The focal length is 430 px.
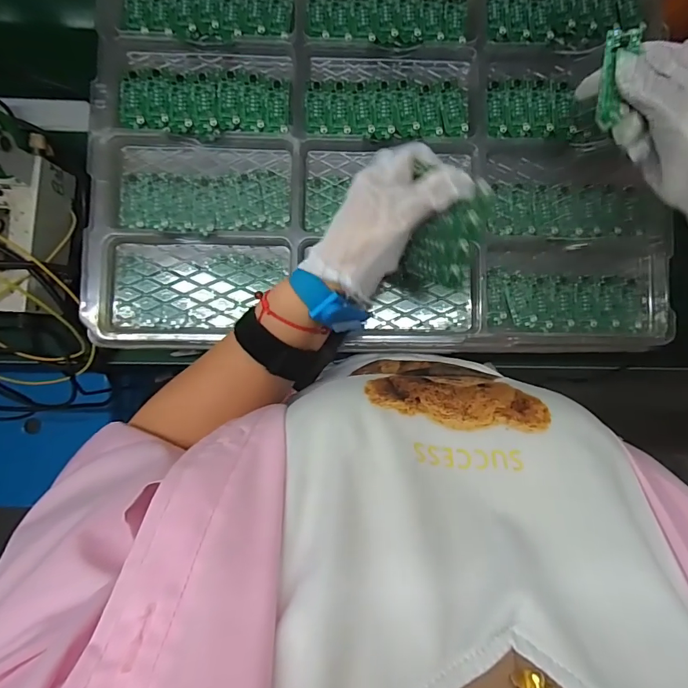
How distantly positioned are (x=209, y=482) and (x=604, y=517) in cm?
16.7

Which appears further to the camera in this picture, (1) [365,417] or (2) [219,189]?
(2) [219,189]

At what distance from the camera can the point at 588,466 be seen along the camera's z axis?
0.648 ft

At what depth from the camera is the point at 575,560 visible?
0.170 m

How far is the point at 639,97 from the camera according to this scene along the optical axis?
274 mm

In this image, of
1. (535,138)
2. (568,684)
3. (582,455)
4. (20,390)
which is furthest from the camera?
(20,390)

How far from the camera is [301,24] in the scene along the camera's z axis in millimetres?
406

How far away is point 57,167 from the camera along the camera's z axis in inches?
21.37

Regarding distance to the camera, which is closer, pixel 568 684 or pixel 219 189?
pixel 568 684

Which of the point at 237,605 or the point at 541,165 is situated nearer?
the point at 237,605

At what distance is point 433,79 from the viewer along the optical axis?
0.410 metres

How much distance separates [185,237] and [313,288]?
20.5 centimetres

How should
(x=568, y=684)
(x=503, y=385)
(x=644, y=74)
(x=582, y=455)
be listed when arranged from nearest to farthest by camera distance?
(x=568, y=684) < (x=582, y=455) < (x=503, y=385) < (x=644, y=74)

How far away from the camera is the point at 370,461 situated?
0.642 ft

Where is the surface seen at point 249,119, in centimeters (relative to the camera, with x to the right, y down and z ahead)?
(-9.1, -22.3, 41.8)

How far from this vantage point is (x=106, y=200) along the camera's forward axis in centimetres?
42.4

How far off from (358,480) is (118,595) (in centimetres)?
9.0

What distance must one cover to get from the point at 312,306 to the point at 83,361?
1.363 ft

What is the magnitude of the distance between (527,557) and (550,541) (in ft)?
0.046

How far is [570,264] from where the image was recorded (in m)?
0.415

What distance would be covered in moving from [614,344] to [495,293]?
0.127 meters

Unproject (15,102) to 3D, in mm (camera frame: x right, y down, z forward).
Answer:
(-441, -330, 599)

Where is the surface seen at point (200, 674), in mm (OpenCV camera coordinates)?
(-40, 94, 136)
